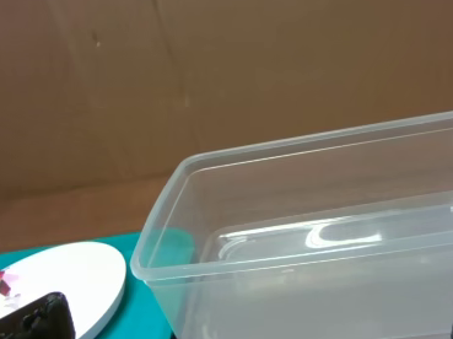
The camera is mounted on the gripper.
The distance separating the round white plate at (x=80, y=269) from the fingertips is 0.404 metres.
